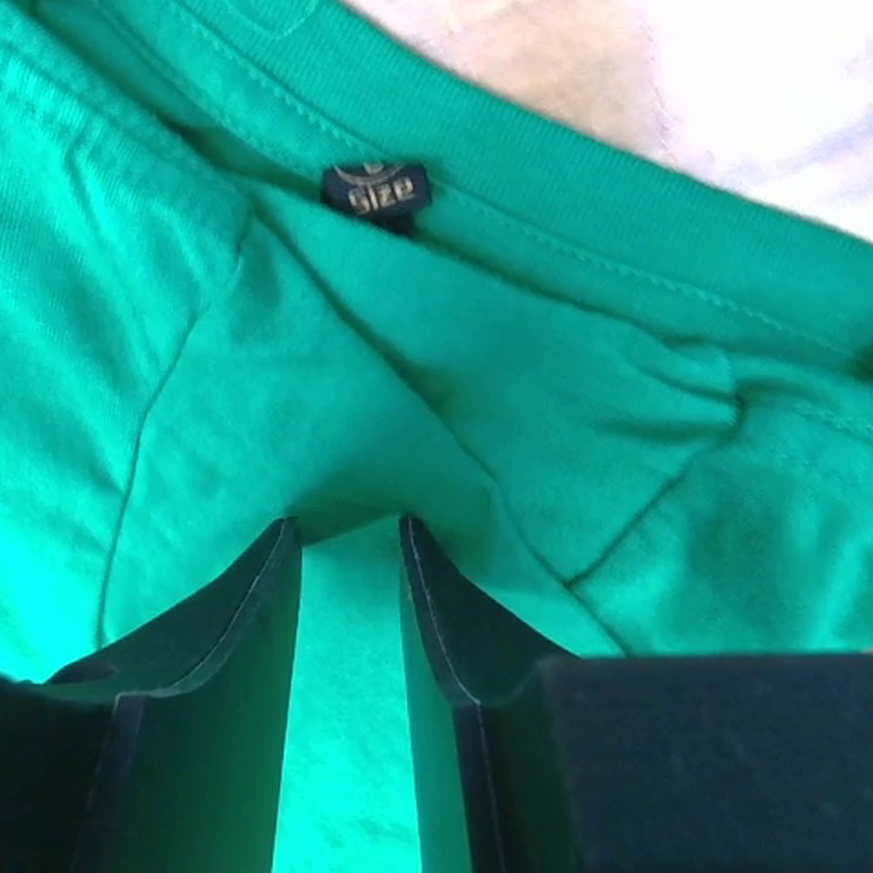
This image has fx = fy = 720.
Question: What lateral correction lines the TCP up with the green cloth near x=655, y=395?
Answer: Right 5.2 cm.

Question: Where along the depth axis is the green cloth, counting from the camera?
Answer: Approx. 11.8 cm.

